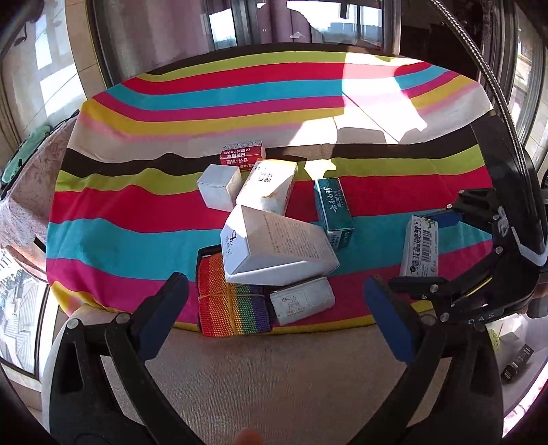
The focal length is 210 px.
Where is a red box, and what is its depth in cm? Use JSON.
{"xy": [242, 155], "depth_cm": 26.8}
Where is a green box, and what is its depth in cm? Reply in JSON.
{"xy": [332, 207], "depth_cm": 19.0}
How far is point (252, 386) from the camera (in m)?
0.115
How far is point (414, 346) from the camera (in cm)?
5.3
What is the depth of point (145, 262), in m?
0.202
